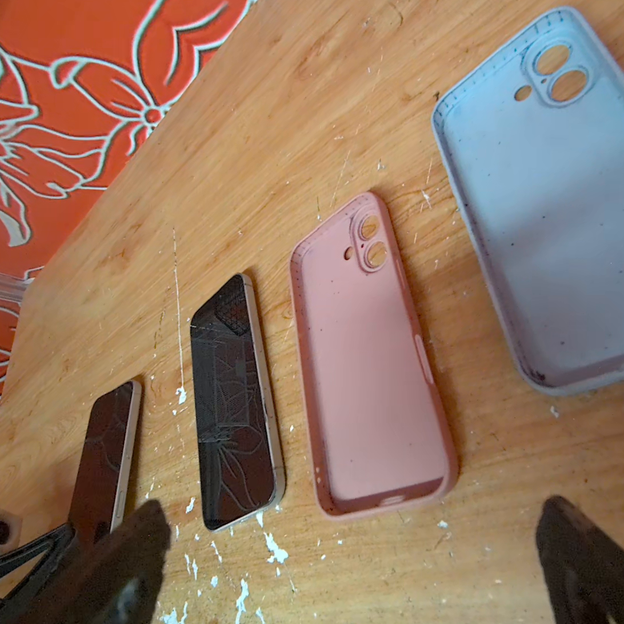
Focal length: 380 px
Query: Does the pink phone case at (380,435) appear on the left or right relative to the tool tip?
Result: right
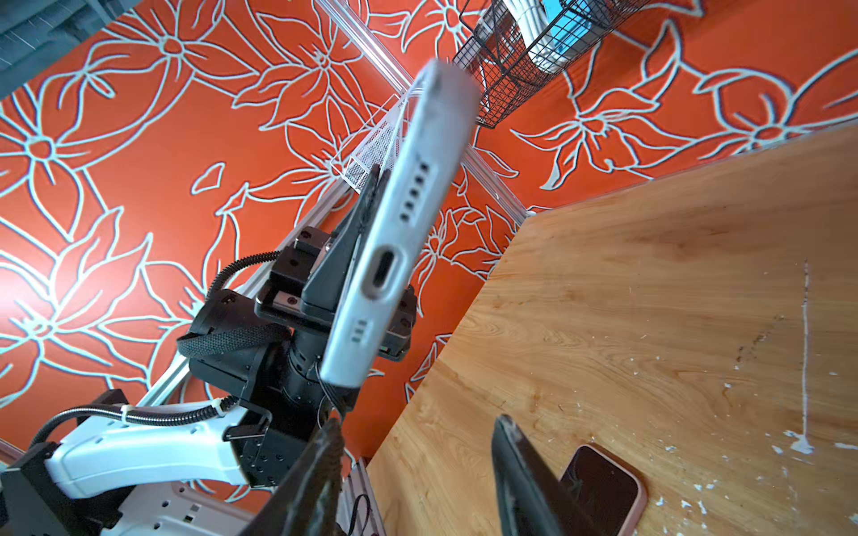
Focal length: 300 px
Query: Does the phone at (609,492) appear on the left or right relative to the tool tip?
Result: right
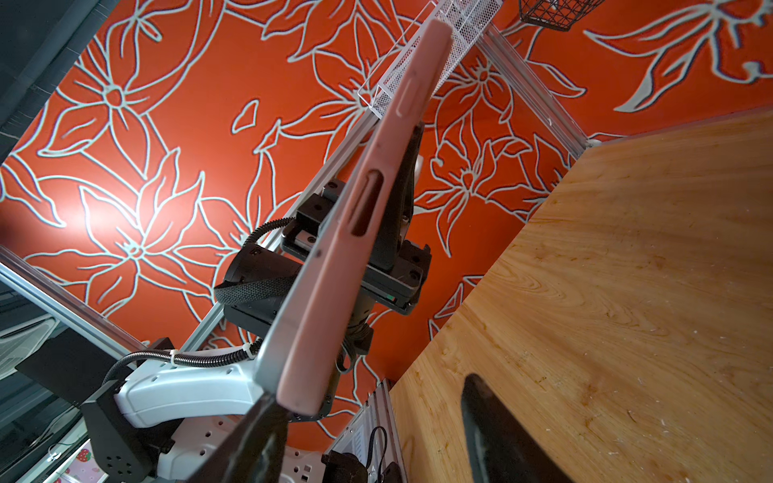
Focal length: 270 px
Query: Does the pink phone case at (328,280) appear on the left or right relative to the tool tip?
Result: left
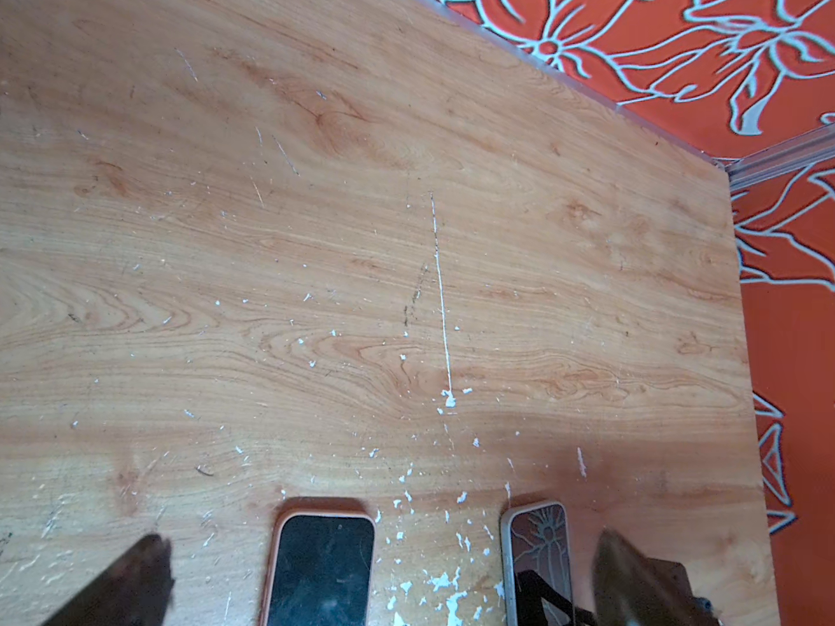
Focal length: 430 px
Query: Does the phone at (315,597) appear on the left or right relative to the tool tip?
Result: left
